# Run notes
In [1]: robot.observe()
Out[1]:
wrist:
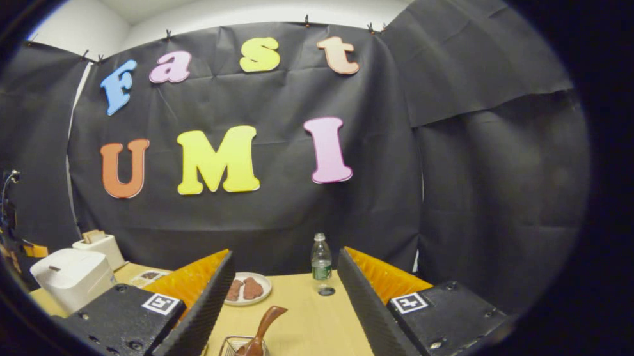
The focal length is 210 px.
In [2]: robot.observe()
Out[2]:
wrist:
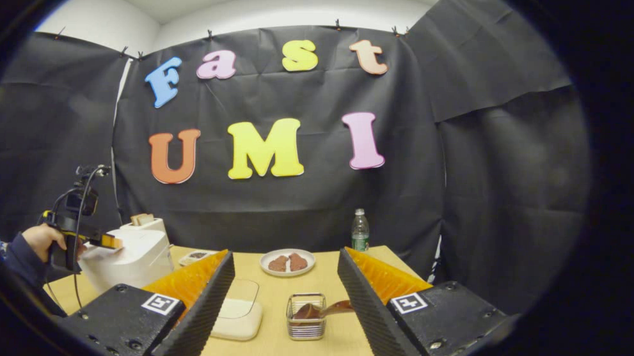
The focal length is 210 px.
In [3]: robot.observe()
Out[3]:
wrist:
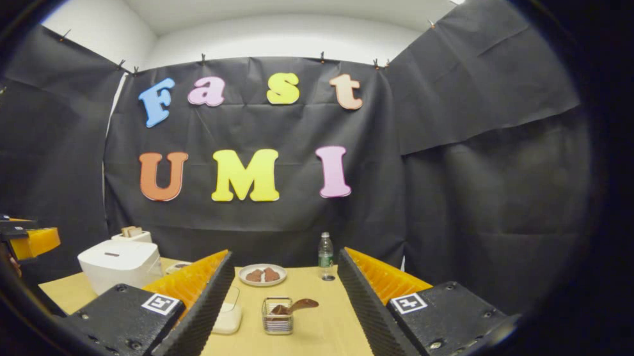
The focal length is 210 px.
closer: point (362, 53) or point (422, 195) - Point (422, 195).
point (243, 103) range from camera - 107 cm.
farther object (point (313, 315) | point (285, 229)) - Point (285, 229).
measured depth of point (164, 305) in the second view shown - 5 cm.
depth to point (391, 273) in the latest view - 11 cm.
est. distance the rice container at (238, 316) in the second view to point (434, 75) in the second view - 142 cm.
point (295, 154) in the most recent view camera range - 111 cm.
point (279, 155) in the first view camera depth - 85 cm.
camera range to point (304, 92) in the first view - 86 cm.
